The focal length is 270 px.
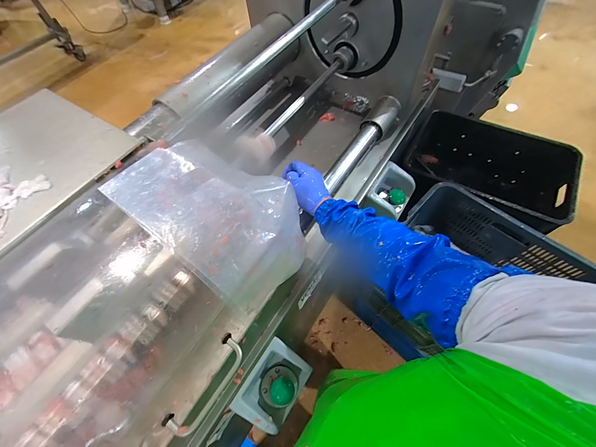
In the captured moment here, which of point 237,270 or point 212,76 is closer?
point 237,270

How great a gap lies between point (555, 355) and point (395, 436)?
0.149m

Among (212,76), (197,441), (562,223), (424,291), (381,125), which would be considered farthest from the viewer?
(562,223)

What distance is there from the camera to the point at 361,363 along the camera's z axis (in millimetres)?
1272

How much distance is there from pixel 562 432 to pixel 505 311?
0.342 feet

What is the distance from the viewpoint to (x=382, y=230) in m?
0.448

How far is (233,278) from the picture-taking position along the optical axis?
0.365m

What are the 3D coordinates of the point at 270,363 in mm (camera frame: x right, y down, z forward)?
(-62, 312, 598)

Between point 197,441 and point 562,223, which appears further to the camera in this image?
point 562,223

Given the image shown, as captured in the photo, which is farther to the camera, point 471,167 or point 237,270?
point 471,167

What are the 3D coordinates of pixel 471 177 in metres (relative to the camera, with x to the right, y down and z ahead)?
(0.807, -0.216, 1.247)

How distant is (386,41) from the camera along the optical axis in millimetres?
641

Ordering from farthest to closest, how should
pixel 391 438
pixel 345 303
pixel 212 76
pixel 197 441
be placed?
pixel 345 303 > pixel 212 76 > pixel 197 441 > pixel 391 438

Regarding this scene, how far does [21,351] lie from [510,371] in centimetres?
56.7

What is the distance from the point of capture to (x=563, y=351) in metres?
0.189

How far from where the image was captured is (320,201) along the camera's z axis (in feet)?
1.698

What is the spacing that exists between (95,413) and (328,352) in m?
1.109

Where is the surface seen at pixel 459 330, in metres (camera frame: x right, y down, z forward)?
(0.174, 0.116, 0.290)

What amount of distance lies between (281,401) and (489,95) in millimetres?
1741

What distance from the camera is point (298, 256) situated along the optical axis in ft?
1.654

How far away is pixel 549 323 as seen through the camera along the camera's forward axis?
20.3 cm

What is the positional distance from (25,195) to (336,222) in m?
0.528

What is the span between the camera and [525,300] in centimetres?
24.1
